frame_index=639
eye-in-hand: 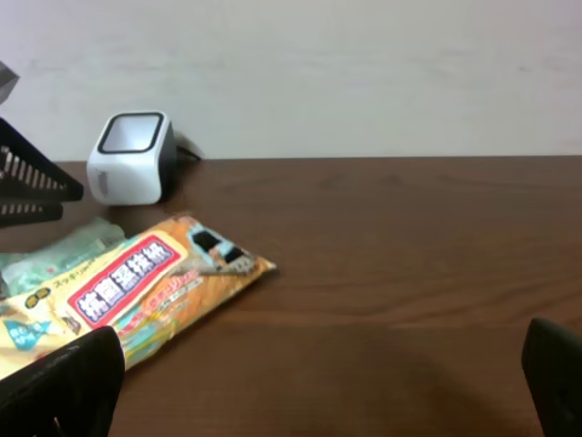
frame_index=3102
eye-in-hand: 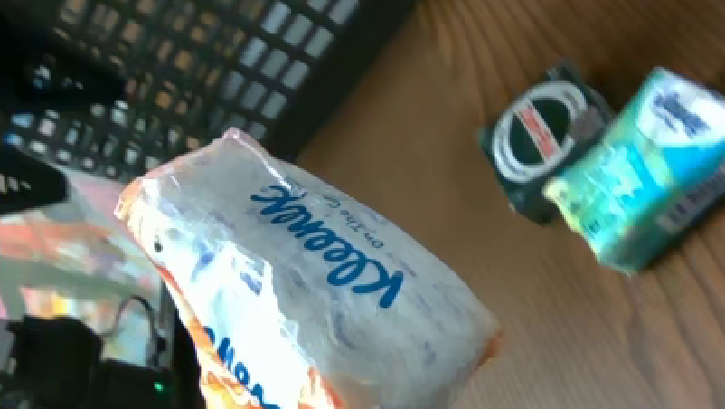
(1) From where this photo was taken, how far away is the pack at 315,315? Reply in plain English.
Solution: The picture puts the pack at 315,315 at a depth of 7.9 cm.
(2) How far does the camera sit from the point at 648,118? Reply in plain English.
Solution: The scene depth at the point at 648,118 is 24.4 cm.
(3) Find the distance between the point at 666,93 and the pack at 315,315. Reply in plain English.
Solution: Measured in 3D, the distance from the point at 666,93 to the pack at 315,315 is 21.9 cm.
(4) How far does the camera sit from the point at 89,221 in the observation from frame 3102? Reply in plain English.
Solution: From the lens, the point at 89,221 in the observation from frame 3102 is about 112.4 cm away.
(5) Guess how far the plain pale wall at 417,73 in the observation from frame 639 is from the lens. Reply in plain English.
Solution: The range from the camera to the plain pale wall at 417,73 in the observation from frame 639 is 53.6 cm.
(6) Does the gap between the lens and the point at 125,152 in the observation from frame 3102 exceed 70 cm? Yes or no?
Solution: No.
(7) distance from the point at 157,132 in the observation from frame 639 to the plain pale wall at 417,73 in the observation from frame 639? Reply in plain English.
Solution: The segment joining the point at 157,132 in the observation from frame 639 and the plain pale wall at 417,73 in the observation from frame 639 has a length of 36.1 cm.
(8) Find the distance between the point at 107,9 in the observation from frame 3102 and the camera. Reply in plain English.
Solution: The estimated depth of the point at 107,9 in the observation from frame 3102 from the camera is 44.4 cm.
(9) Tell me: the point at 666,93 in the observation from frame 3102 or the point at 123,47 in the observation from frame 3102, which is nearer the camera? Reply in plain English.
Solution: Between the point at 666,93 in the observation from frame 3102 and the point at 123,47 in the observation from frame 3102, the one more in the foreground is the point at 666,93 in the observation from frame 3102.
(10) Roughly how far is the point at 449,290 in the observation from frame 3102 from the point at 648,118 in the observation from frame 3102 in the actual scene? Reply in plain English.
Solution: From the point at 449,290 in the observation from frame 3102 to the point at 648,118 in the observation from frame 3102 it is 19.4 cm.
